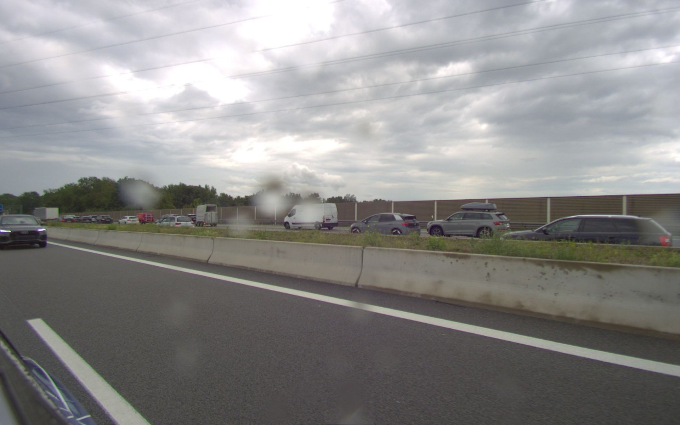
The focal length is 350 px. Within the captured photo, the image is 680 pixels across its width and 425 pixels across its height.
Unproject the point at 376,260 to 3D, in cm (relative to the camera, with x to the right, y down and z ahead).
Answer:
(84, 95, 706)

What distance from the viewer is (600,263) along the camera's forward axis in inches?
187

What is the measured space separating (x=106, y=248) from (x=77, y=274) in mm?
9439

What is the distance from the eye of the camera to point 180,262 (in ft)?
39.0

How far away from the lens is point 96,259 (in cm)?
1263

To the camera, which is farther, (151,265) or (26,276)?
(151,265)

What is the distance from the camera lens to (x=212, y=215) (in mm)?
45802

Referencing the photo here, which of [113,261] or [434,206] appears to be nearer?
[113,261]

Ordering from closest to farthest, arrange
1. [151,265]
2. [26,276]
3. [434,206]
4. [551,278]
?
[551,278]
[26,276]
[151,265]
[434,206]

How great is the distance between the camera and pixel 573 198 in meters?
28.7

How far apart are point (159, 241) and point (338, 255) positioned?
9308 millimetres

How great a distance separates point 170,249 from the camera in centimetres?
1323

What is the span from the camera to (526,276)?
208 inches

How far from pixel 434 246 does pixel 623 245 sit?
4039 mm

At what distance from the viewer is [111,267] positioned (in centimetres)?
1063

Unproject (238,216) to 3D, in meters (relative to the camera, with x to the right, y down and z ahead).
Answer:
(-15.83, 0.91, 58.28)

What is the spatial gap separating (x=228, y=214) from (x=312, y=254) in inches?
2167

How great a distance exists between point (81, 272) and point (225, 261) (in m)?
3.83

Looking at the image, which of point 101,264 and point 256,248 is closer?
point 256,248

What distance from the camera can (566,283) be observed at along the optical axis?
4920 mm

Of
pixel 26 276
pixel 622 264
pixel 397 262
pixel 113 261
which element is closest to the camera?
pixel 622 264

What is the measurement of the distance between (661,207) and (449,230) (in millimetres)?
17736

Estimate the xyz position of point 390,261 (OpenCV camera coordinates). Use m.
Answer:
(1.08, 0.95, 6.83)
